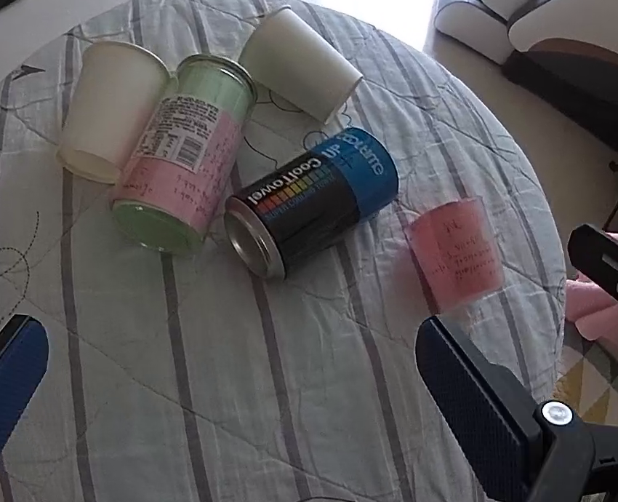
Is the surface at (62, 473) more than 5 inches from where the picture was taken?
yes
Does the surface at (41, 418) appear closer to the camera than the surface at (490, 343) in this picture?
yes
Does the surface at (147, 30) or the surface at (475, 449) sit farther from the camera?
the surface at (147, 30)
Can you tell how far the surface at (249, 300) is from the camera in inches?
~11.8 inches
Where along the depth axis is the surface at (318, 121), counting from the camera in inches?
~14.7 inches
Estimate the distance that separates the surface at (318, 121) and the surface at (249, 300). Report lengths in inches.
~6.6 inches
